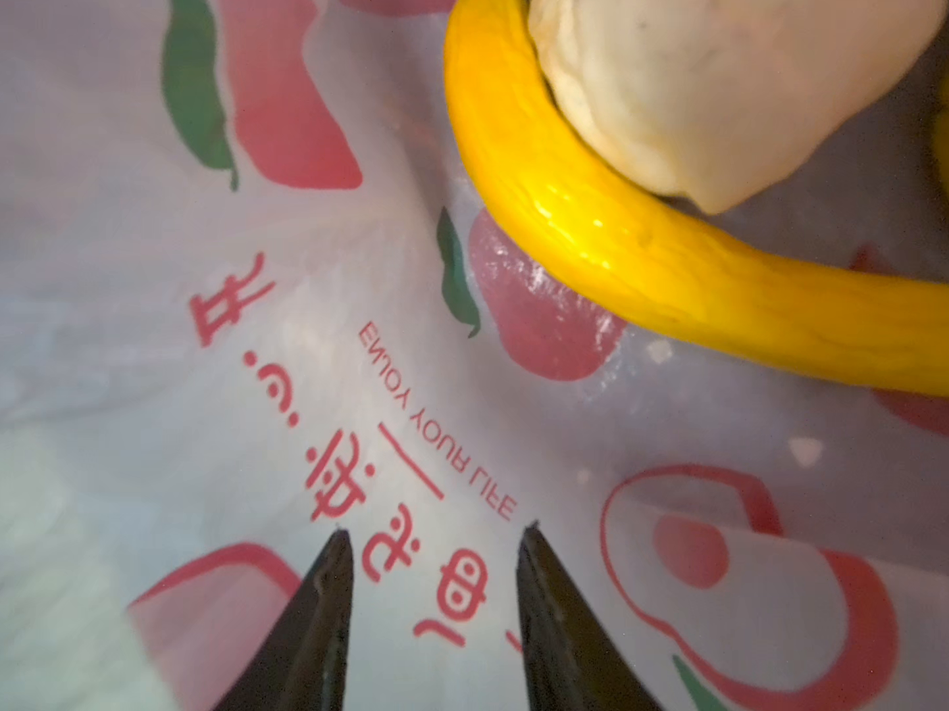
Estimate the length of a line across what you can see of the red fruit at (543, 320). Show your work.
Physical size ≈ 5.2 cm
Endpoints: (469, 261), (600, 366)
Apparent size = sqrt((600 - 469)^2 + (366 - 261)^2) = 168 px
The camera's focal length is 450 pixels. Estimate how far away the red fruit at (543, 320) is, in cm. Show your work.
Distance from the camera = focal length * physical size / apparent size = 450 * 5.2 / 168 = 13.9 cm
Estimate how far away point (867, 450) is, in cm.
12.7
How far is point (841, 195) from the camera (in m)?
0.125
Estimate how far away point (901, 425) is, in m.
0.125
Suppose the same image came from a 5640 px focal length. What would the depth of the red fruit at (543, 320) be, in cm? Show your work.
Distance from the camera = focal length * physical size / apparent size = 5640 * 5.2 / 168 = 174.6 cm
